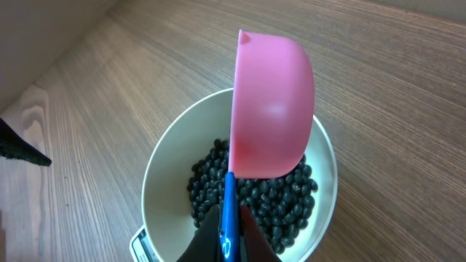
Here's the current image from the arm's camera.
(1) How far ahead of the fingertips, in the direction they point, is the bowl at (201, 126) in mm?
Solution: about 160 millimeters
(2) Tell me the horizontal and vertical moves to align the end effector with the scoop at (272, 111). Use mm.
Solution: right by 17 millimeters / up by 37 millimeters
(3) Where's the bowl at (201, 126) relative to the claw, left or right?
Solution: left
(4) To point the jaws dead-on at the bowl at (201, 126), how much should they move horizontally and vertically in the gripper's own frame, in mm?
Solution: left by 32 millimeters / down by 30 millimeters
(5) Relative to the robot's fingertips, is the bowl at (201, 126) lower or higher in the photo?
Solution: higher
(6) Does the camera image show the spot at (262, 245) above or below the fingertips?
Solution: below
